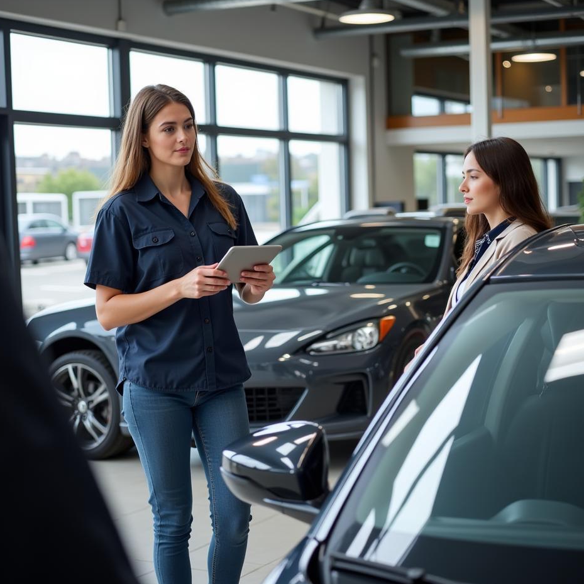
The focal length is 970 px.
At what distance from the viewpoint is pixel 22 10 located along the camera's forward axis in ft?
28.8

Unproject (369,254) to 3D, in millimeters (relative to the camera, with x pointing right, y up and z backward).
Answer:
(475, 228, -5938)

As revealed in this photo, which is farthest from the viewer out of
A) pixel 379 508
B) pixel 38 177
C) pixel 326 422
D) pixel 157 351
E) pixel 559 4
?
pixel 559 4

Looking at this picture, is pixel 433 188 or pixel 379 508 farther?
pixel 433 188

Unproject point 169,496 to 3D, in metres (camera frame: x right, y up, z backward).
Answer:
(-0.34, -0.57, -2.69)

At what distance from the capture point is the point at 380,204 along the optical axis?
567 inches

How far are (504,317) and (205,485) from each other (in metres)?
3.38

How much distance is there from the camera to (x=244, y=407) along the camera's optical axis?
2785 mm

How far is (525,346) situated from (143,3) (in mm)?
9004

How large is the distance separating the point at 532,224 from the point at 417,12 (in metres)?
12.7

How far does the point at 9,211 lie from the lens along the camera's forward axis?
8.94 meters

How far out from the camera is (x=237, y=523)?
277 centimetres

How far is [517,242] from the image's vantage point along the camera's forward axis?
9.58ft

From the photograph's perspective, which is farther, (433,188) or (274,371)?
(433,188)

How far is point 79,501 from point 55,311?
540cm

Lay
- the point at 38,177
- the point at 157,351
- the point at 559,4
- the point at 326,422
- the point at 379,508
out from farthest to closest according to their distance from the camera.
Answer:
the point at 559,4, the point at 38,177, the point at 326,422, the point at 157,351, the point at 379,508

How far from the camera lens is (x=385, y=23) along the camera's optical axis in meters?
12.1

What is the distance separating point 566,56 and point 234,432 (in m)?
13.4

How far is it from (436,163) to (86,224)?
30.0ft

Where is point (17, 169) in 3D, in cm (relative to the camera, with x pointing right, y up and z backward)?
(-259, 116, -912)

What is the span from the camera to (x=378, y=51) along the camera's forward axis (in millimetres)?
14955

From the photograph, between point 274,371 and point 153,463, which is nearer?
point 153,463

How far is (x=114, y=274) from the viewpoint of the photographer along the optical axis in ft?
8.69
